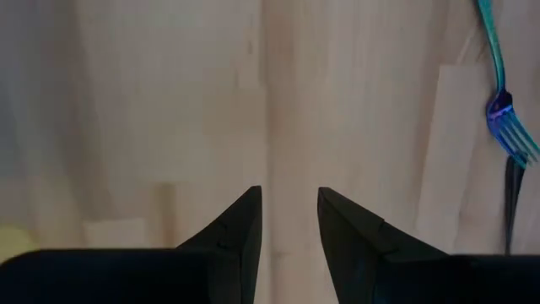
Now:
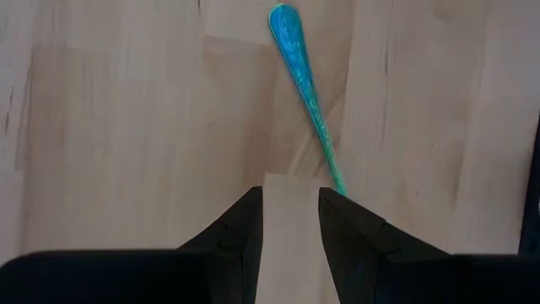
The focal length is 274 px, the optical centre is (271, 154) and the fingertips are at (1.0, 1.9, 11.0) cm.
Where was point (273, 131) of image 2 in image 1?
[448, 26]
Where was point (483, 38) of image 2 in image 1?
out of view
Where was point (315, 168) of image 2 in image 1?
[478, 54]
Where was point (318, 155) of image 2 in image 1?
[482, 40]
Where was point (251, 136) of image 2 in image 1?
[432, 34]
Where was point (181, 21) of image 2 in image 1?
out of view
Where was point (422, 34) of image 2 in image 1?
out of view
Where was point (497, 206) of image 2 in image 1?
out of view
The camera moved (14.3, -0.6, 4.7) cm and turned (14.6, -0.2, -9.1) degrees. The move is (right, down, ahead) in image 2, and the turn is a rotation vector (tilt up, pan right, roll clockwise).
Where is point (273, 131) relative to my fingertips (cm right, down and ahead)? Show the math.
Same point in image 1: (448, 26)
Lens distortion: small
Without the rotation = (448, 26) rotated by (-14.6, 0.2, 9.1) degrees = (449, 130)
Shift in x = 449 - 273 = 176 px
Pixels from centre = 449 - 271 = 178 px
Depth = (focal length * move right - pixels from centre * move ahead) / shift = (274 * 14.3 - 178 * 4.7) / 176 = (3918.2 - 836.6) / 176 = 3081.6 / 176 = 17.5 cm
Right of the camera = (x - centre x) * depth / focal length = (273 - 271) * 17.5 / 274 = 0.1 cm
Down from the camera = (y - centre y) * depth / focal length = (131 - 154) * 17.5 / 274 = -1.5 cm
Offset = (right, down, depth) - fingertips = (0.1, -1.5, 17.5) - (1.0, 1.9, 11.0) = (-0.9, -3.4, 6.5) cm
Between the fingers? no
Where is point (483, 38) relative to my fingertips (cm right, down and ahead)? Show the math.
Same point in image 1: out of view, so can't triangulate
Depth by eye ~ 18.8 cm
Right of the camera ~ 14.8 cm
Down from the camera ~ -8.1 cm
Offset = (right, down, depth) - fingertips = (14.8, -8.1, 18.8) - (1.0, 1.9, 11.0) = (13.8, -10.0, 7.8) cm
Between the fingers? no
